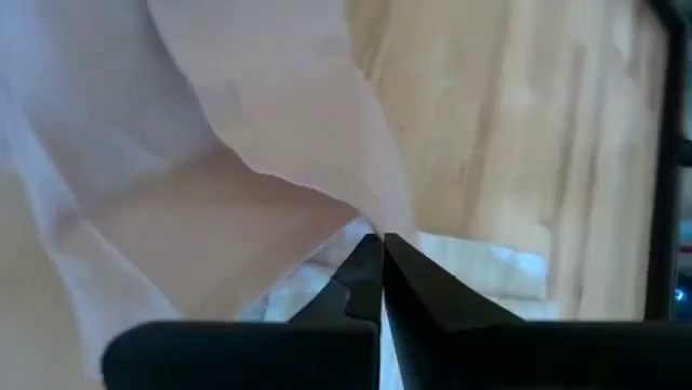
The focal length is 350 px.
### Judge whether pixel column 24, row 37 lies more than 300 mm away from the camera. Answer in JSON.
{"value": false}

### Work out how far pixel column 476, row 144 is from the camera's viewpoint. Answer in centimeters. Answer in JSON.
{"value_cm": 24.3}

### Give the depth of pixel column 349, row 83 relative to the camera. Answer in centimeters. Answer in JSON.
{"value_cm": 18.9}

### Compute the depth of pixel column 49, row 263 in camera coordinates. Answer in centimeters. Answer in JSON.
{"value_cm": 12.1}

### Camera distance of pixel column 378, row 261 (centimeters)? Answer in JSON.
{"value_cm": 8.4}

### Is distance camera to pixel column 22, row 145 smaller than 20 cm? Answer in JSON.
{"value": true}

